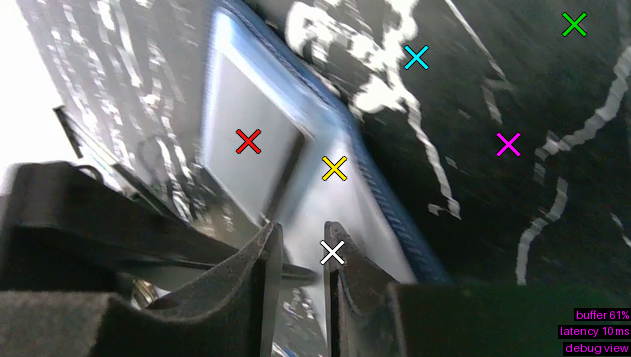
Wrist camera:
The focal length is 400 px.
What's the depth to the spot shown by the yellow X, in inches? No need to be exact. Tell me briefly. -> Somewhere near 6 inches.
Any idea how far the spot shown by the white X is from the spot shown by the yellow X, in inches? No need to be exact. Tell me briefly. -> Best guess: 2 inches.
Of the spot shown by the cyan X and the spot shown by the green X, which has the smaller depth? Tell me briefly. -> The spot shown by the green X is closest.
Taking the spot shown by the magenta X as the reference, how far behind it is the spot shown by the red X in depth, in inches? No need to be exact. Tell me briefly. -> 4 inches.
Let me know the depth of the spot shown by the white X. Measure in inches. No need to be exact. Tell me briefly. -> Somewhere near 4 inches.
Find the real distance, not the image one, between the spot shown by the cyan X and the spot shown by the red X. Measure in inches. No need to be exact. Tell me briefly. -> ~4 inches
